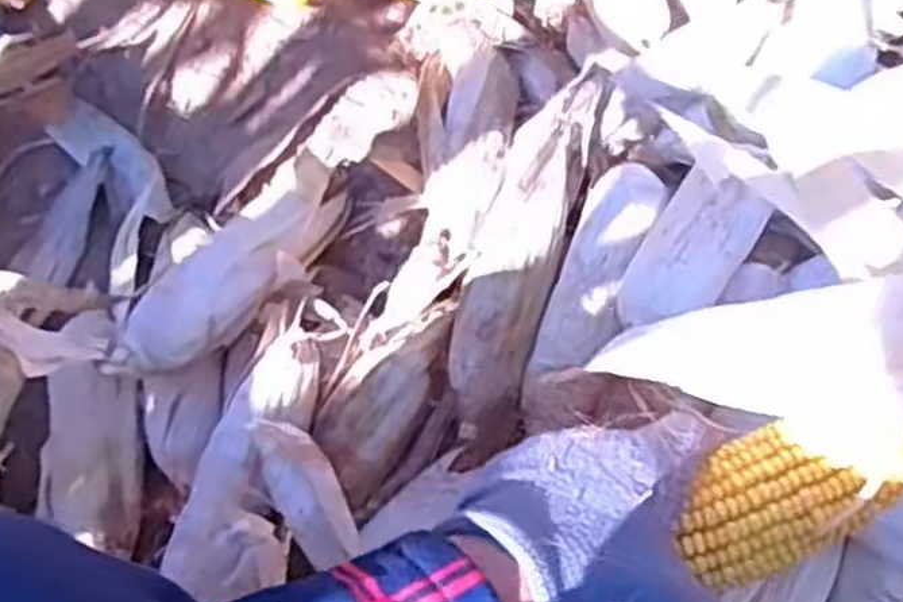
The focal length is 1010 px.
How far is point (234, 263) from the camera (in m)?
0.679
